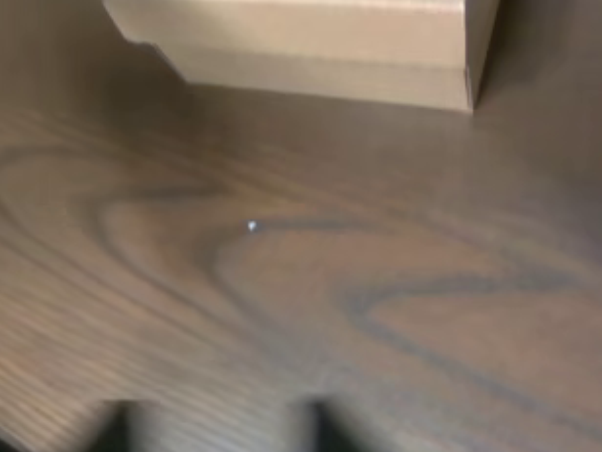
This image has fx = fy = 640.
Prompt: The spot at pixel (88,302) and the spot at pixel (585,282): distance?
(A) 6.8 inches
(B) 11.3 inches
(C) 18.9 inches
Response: (B)

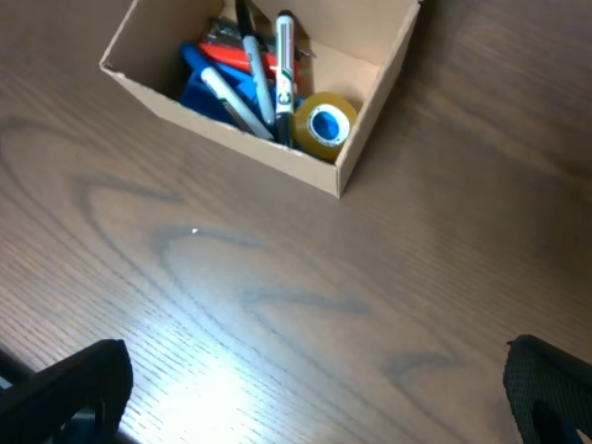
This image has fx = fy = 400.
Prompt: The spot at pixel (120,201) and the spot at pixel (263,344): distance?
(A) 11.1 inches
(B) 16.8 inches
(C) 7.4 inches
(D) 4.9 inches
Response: (C)

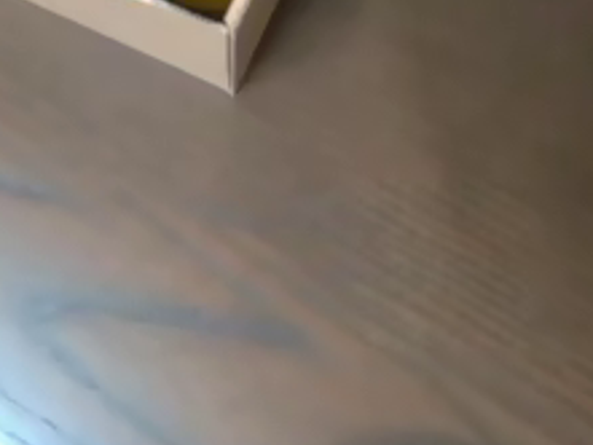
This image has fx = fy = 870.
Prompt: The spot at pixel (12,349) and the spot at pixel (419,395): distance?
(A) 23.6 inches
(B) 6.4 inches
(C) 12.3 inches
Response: (B)

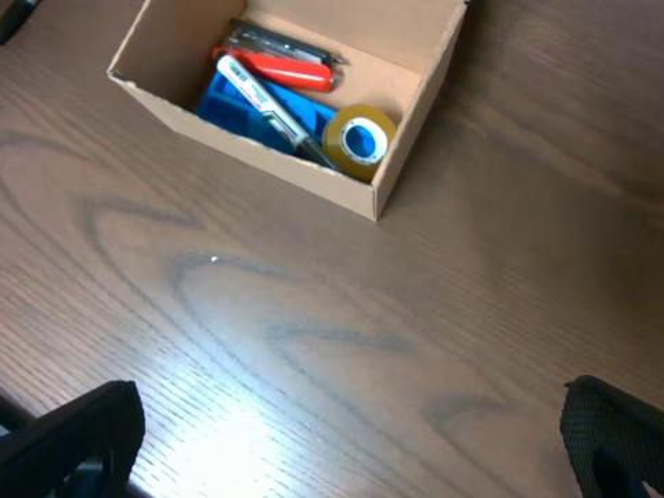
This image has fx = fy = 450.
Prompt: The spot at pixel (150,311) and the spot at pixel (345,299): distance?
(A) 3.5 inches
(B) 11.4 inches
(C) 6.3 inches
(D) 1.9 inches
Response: (C)

